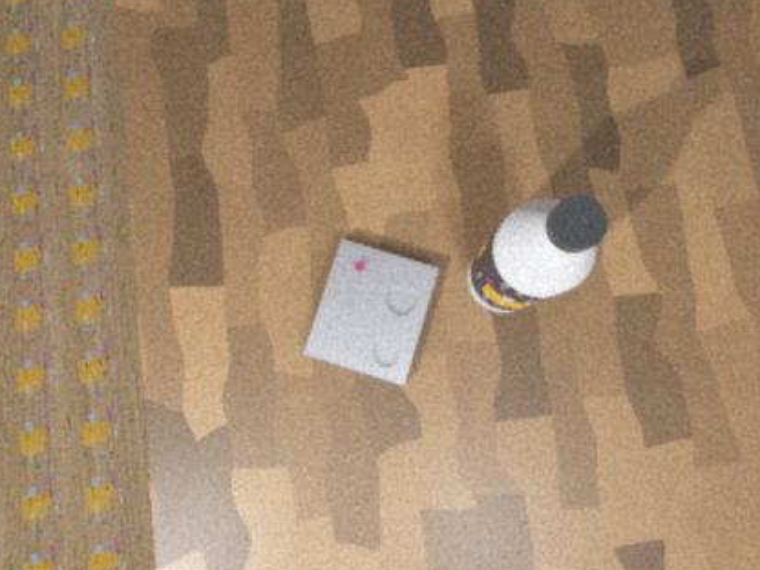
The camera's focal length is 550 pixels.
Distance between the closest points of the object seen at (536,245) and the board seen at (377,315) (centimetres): 2.7
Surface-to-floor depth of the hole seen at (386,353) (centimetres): 0.5
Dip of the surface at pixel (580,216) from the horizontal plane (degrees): 0
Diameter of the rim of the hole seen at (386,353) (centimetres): 2.2
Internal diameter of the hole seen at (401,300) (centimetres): 2.7
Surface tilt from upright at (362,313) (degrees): 90
